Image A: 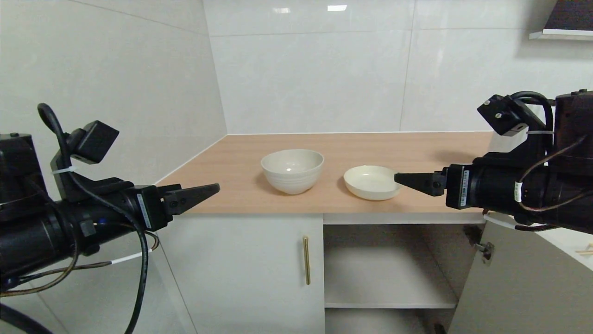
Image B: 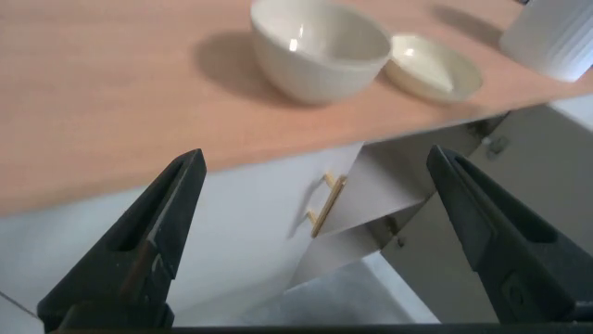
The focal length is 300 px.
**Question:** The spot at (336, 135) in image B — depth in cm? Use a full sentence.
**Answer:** The spot at (336, 135) in image B sits 31.8 cm from the camera.

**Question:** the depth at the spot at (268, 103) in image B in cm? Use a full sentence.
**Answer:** The spot at (268, 103) in image B lies at roughly 32.0 cm from the camera.

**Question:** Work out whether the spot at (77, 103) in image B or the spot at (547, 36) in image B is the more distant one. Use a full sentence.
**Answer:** From the camera's viewpoint, the farther of the spot at (77, 103) in image B and the spot at (547, 36) in image B is the spot at (547, 36) in image B.

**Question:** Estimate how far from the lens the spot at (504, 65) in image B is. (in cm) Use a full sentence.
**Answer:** Measured from the camera, the spot at (504, 65) in image B is 54.6 cm away.

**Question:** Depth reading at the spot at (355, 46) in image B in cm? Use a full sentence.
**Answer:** The spot at (355, 46) in image B lies at roughly 35.7 cm from the camera.

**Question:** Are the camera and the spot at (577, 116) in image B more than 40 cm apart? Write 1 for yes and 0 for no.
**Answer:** 1

